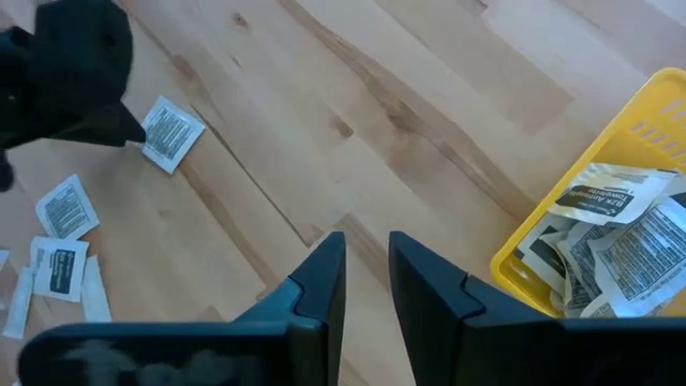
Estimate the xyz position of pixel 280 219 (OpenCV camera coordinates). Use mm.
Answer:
(-48, 22, 276)

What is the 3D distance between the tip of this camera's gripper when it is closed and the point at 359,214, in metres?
0.16

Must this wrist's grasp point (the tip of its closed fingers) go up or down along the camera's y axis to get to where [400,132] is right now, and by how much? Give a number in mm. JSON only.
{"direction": "up", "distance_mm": 63}

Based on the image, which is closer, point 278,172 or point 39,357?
point 39,357

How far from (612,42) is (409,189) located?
0.592 feet

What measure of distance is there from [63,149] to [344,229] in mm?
280

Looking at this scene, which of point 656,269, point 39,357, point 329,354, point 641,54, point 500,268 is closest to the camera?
point 39,357

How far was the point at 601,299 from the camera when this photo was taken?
19.0 cm

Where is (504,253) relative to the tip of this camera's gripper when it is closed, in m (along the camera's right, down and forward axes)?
(0.086, 0.019, 0.098)

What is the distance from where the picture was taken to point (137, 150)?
31.1 centimetres

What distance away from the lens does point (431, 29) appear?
27.8 centimetres

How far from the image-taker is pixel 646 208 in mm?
186

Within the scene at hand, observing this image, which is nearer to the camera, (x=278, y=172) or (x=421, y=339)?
(x=421, y=339)

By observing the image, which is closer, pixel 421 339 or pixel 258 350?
pixel 258 350

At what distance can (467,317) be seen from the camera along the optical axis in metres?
0.06

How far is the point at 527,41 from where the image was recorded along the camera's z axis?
26.2cm

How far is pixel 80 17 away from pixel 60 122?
0.08 meters

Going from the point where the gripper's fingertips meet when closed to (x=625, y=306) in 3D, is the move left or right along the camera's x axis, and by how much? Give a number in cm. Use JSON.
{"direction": "right", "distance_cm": 13.5}

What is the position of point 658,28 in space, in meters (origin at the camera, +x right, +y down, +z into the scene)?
(0.225, -0.115, 0.246)

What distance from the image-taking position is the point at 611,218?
18.9cm

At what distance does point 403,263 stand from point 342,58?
0.24m

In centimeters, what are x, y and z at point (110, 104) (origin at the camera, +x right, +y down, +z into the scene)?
(-13.7, -5.1, 20.5)

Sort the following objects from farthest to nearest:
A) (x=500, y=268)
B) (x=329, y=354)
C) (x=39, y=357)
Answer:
(x=500, y=268), (x=329, y=354), (x=39, y=357)

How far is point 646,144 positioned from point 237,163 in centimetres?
29.4

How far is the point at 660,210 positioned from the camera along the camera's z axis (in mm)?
180

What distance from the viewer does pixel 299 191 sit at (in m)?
0.28

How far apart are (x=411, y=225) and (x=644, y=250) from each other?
132 millimetres
